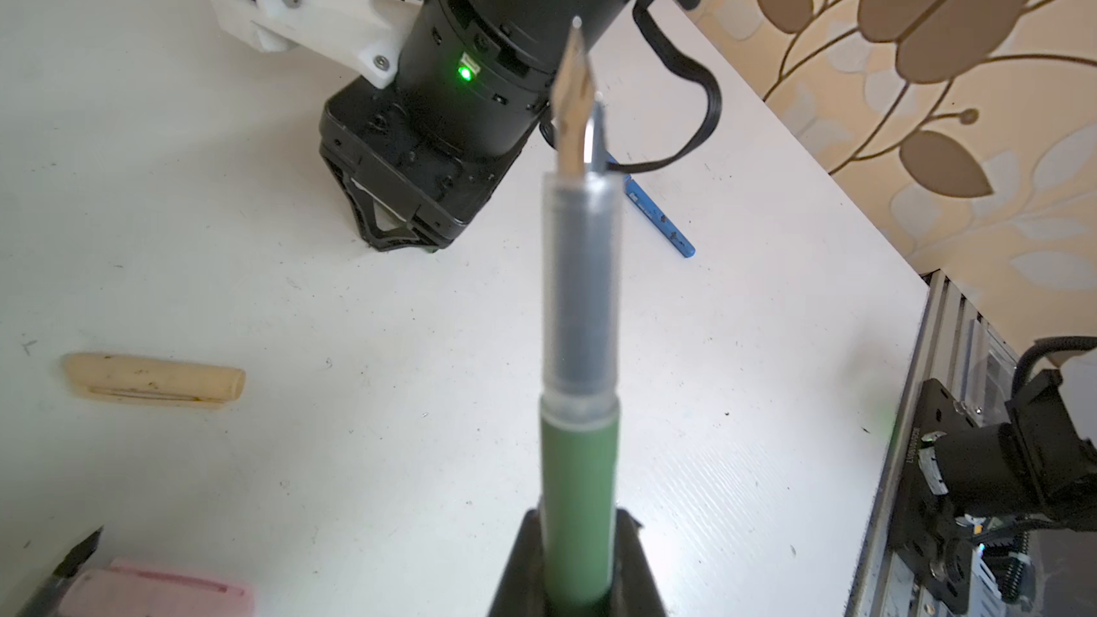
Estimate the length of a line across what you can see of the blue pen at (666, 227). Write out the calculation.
Real size ≈ 8.3 cm
Opposite edges: (624, 182), (692, 255)
Apparent size = √((692 − 624)² + (255 − 182)²) = 100 px
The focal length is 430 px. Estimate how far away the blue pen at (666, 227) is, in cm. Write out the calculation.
Distance from the camera = focal length × real size ÷ apparent size = 430 × 8.3 ÷ 100 = 35.7 cm
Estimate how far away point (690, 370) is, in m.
0.320
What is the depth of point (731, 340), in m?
0.351
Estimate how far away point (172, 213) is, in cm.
21.9
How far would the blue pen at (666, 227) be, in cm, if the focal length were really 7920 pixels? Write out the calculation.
Distance from the camera = focal length × real size ÷ apparent size = 7920 × 8.3 ÷ 100 = 657.4 cm
